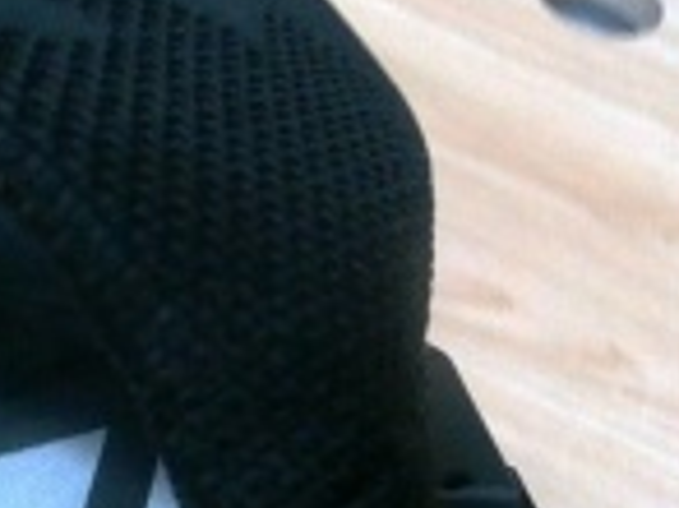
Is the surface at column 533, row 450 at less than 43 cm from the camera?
yes

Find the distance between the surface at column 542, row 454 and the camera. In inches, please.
10.3 in

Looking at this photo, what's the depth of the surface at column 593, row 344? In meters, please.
0.291 m

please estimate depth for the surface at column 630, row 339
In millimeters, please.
295 mm

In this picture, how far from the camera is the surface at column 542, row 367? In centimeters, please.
28.2 cm

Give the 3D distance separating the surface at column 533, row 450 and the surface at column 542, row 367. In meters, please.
0.028 m

